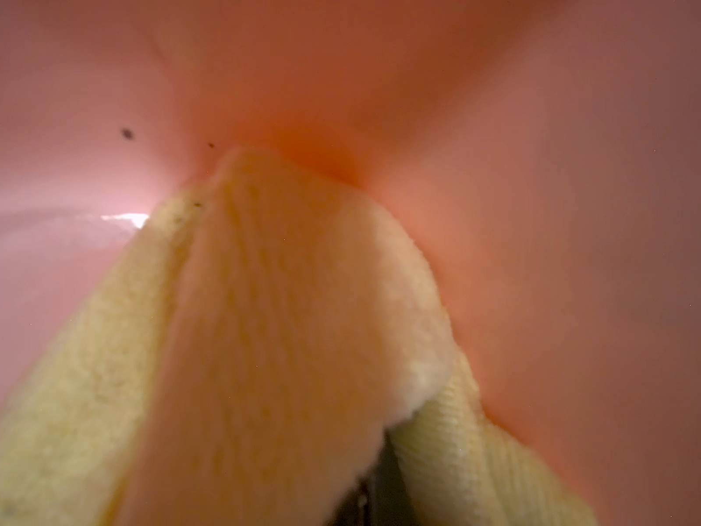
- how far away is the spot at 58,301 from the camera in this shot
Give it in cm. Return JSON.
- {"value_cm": 9.1}
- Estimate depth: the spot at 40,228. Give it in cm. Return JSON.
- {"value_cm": 8.4}
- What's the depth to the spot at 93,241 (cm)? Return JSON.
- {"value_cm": 9.2}
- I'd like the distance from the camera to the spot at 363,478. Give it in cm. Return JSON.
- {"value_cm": 6.7}
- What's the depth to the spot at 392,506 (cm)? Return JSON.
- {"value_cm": 6.3}
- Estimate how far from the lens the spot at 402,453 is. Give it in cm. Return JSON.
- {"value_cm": 7.3}
